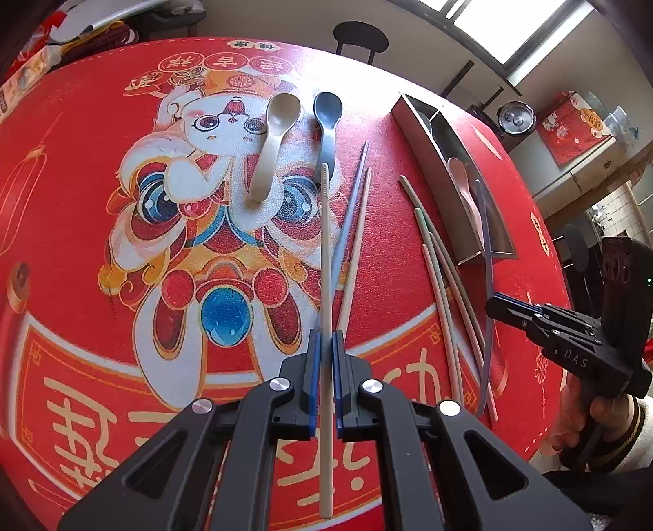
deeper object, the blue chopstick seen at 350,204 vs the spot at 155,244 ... The blue chopstick seen at 350,204.
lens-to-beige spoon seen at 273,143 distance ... 195 millimeters.
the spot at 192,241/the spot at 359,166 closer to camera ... The spot at 192,241.
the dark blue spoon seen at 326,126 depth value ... 234 millimeters.
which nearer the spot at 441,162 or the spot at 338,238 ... The spot at 338,238.
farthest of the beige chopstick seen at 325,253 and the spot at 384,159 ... The spot at 384,159.
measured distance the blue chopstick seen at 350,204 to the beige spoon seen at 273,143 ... 88 millimeters.
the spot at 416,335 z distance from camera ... 200 millimeters.
